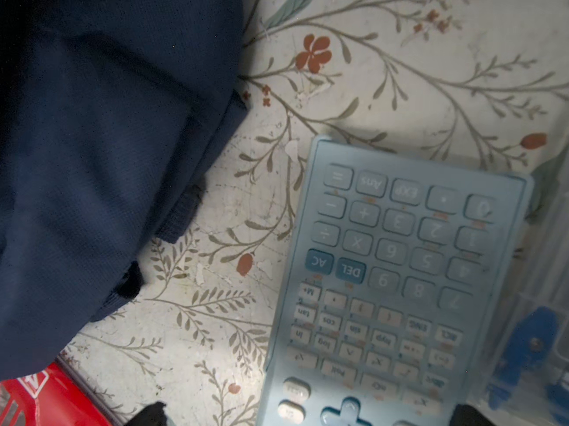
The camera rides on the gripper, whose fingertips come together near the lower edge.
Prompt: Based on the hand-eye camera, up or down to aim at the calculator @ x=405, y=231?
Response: up

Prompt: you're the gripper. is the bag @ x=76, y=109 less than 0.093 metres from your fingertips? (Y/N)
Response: N

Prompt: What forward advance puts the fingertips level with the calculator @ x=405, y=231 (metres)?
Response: ~0.041 metres

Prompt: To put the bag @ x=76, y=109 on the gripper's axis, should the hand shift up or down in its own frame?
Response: up

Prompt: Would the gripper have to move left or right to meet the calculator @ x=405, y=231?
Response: right

